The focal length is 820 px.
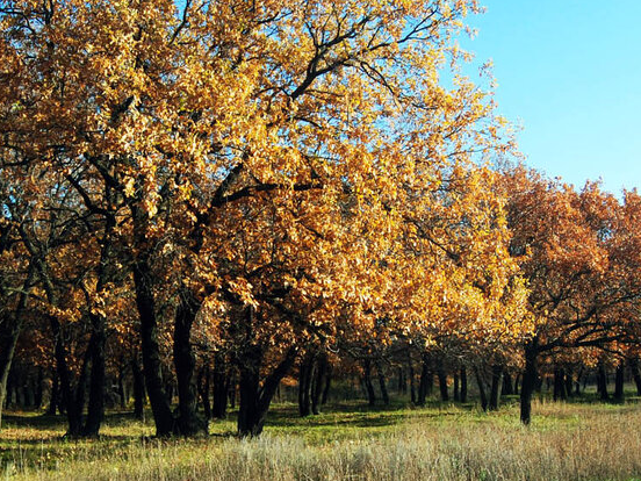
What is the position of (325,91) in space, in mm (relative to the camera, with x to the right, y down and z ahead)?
(75, -3358, 18783)

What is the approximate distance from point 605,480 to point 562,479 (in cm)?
103

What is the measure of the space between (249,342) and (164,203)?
26.0 feet

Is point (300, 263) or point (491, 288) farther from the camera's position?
point (491, 288)

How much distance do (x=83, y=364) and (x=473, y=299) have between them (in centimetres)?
1676

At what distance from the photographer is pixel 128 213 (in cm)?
1929

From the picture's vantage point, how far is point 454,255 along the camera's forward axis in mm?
20538

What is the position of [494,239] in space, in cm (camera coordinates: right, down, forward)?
(406, 0, 2009)

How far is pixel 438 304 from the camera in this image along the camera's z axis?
1801cm

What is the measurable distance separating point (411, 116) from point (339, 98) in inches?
70.3

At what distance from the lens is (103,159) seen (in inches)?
705

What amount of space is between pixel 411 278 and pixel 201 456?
624 cm

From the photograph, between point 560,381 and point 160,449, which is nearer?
point 160,449

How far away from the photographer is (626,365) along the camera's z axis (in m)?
62.3

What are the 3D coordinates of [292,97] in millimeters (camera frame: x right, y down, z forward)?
(-698, -3319, 19210)

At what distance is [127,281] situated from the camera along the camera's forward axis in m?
26.6

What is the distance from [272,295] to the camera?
743 inches

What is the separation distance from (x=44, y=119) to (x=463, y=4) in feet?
32.3

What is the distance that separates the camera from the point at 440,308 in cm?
1813

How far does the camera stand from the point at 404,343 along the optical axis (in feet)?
95.4

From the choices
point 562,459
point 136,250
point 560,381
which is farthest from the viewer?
point 560,381

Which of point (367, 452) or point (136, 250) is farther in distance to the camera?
point (136, 250)

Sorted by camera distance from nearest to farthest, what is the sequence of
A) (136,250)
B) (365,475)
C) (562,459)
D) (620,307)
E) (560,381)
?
(365,475) < (562,459) < (136,250) < (620,307) < (560,381)
